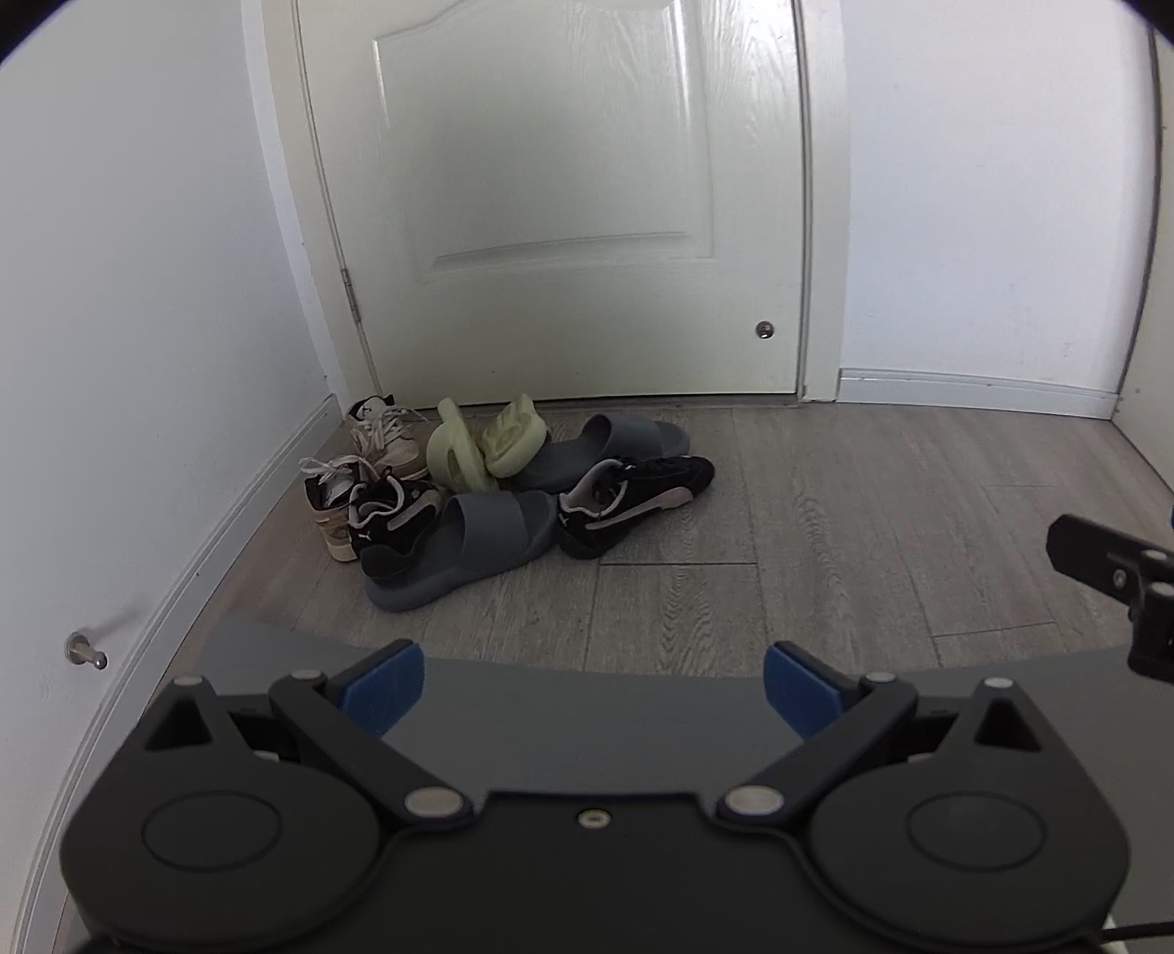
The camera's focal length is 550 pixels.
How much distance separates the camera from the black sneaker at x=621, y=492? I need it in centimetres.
about 67.1 cm
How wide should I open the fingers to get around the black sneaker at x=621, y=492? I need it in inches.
about 3.4 in
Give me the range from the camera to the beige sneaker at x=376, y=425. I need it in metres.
about 0.844 m
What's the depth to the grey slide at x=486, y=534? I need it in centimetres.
about 64.9 cm
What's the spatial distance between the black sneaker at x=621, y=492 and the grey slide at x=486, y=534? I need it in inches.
about 6.8 in
